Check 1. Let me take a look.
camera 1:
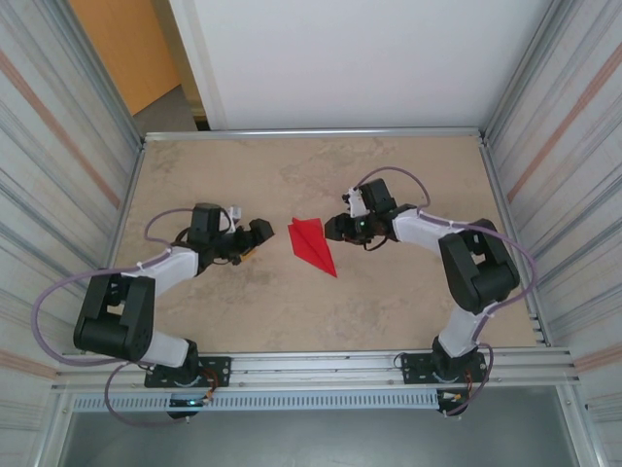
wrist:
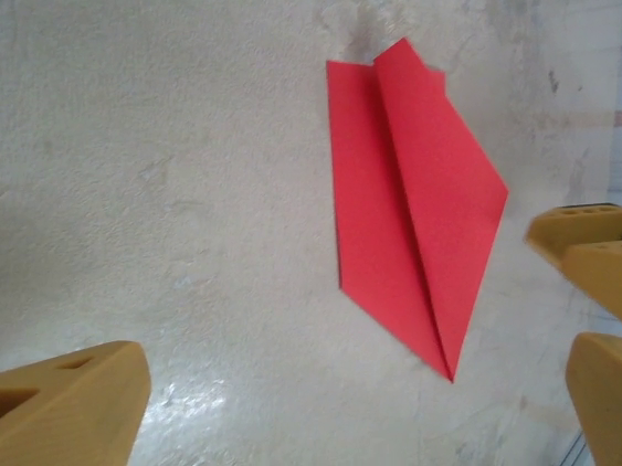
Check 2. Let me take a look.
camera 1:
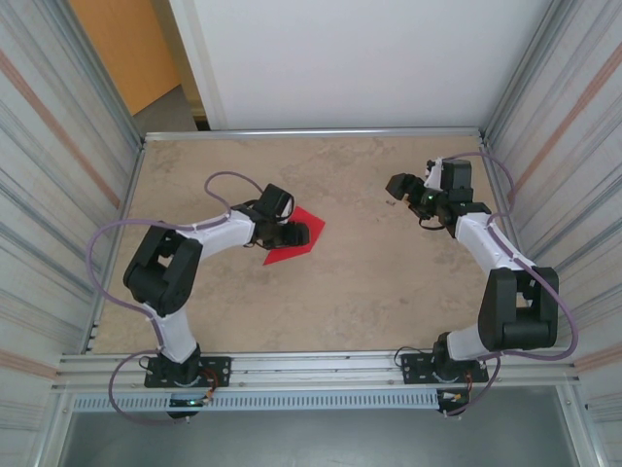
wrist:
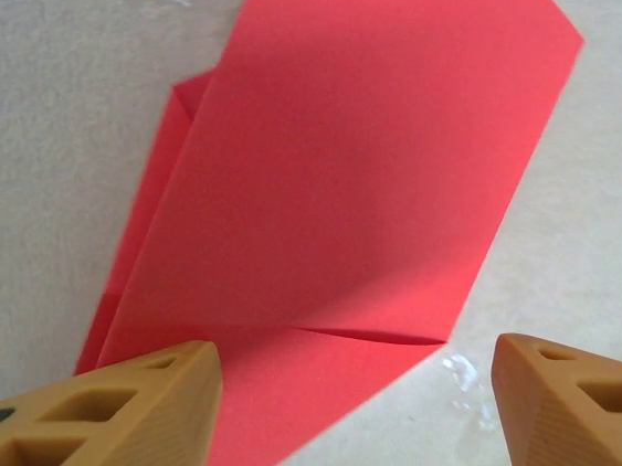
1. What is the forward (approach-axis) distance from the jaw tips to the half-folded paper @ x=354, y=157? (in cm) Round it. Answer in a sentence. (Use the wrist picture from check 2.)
The half-folded paper @ x=354, y=157 lies ahead of the gripper tips, along the gripper axis, by 3 cm.
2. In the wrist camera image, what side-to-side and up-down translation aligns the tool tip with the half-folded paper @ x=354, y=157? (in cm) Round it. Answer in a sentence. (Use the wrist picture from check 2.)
Getting the TCP in line with the half-folded paper @ x=354, y=157 takes 0 cm right and 3 cm up.
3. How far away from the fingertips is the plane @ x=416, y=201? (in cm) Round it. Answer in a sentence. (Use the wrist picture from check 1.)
The gap between the jaw tips and the plane @ x=416, y=201 is about 13 cm.
